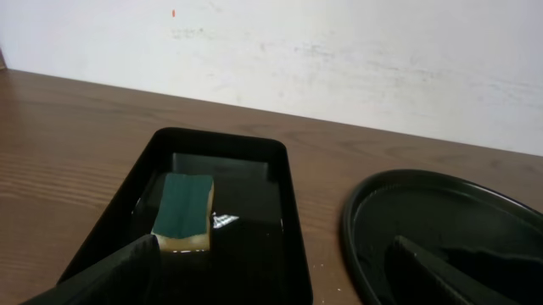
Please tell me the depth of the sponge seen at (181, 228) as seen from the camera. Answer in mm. 277
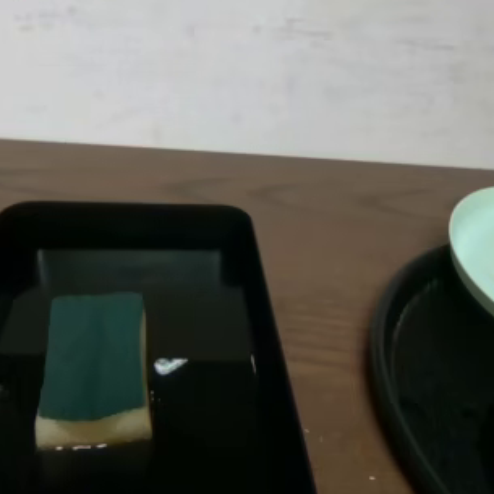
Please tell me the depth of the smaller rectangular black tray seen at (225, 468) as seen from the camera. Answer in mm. 267
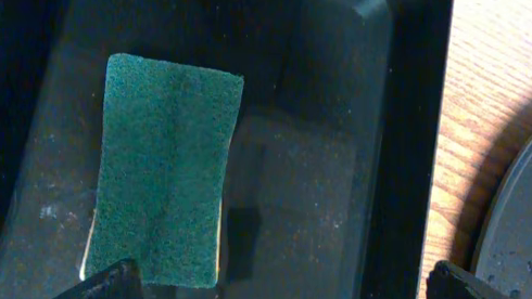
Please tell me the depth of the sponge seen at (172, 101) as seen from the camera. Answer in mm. 144
